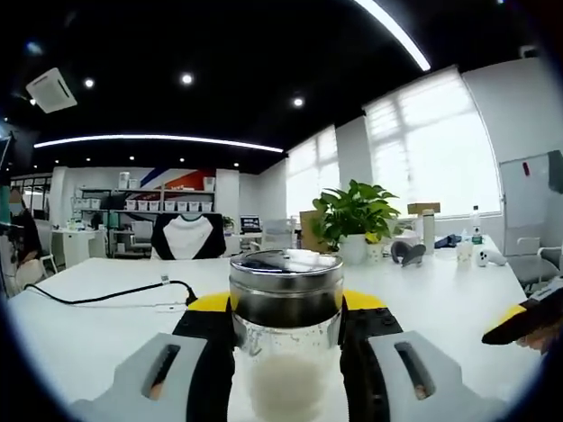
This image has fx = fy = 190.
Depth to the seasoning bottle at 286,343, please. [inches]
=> Depth: 2.7 in.
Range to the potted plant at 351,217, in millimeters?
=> Its depth is about 722 mm.
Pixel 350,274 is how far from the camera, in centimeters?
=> Roughly 60.5 cm from the viewpoint.
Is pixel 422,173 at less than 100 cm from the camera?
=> no
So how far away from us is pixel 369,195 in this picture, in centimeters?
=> I'd say 73.5 cm.
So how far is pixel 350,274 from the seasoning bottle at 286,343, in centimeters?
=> ~61.1 cm
